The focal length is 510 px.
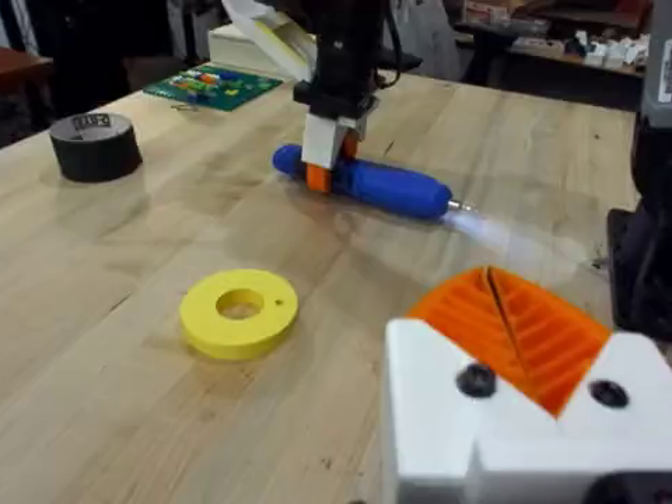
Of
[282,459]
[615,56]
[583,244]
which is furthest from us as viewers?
[615,56]

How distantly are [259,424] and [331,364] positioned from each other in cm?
6.9

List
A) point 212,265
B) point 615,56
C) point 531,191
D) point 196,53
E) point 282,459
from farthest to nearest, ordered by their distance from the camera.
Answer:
1. point 196,53
2. point 615,56
3. point 531,191
4. point 212,265
5. point 282,459

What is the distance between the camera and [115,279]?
44.3 cm

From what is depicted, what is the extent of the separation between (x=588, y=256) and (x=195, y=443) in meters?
0.399

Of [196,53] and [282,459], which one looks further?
[196,53]

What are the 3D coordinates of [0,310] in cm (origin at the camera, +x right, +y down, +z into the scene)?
(-25.9, 4.5, 40.9)

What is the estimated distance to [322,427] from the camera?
12.89 inches

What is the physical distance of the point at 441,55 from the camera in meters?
1.641

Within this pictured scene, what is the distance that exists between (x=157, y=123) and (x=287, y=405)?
51.6cm

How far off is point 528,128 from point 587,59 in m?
0.979

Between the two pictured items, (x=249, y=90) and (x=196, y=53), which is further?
(x=196, y=53)

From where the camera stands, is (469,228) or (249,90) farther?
(249,90)

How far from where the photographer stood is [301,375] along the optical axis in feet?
1.187

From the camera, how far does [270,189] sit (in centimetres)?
58.0

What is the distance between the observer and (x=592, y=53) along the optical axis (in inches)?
60.46

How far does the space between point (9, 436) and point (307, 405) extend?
18.0 cm

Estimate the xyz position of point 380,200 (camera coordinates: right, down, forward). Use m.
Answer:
(0.047, -0.054, 0.536)

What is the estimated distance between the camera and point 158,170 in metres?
0.611

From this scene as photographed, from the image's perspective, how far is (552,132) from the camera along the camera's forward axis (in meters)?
0.762

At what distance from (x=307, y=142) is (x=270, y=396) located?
277mm

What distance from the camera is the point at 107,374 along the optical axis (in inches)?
14.13

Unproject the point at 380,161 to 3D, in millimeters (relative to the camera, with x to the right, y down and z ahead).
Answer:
(57, -116, 653)
